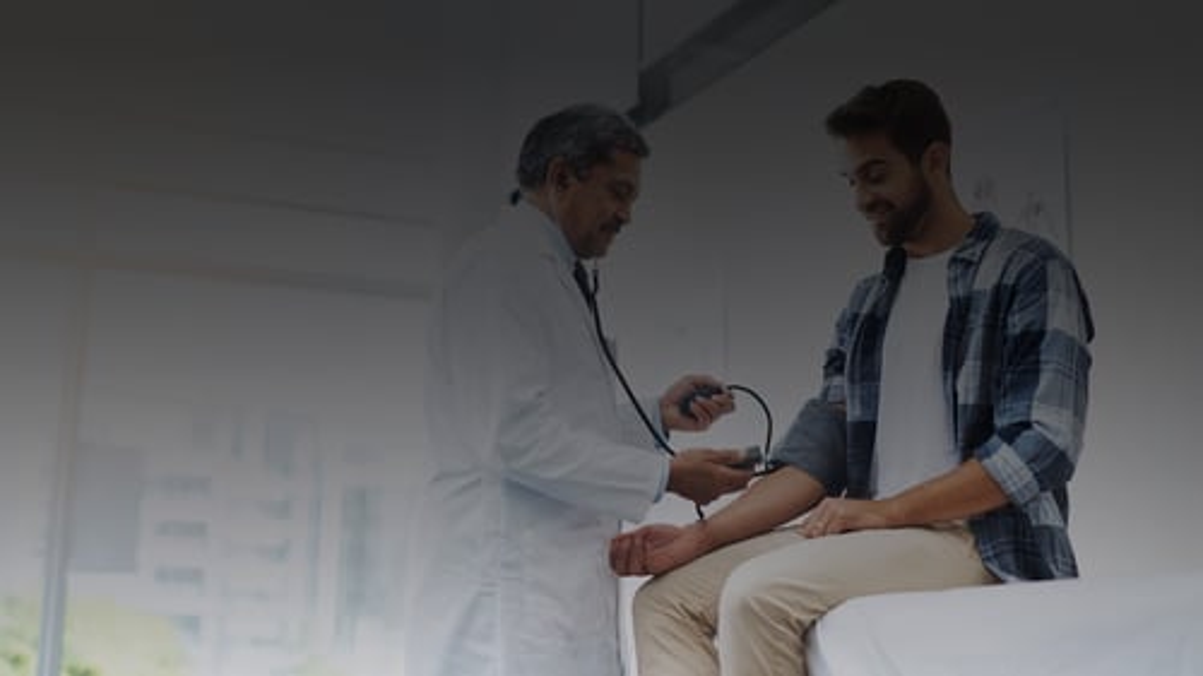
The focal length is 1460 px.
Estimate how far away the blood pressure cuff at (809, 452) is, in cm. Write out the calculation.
Opposite edges: (826, 402), (826, 495)
True size ≈ 14.4 cm
Size in pixels = 495 - 402 = 93 px
Distance = focal length × true size / size in pixels = 1460 × 14.4 / 93 = 226.1 cm
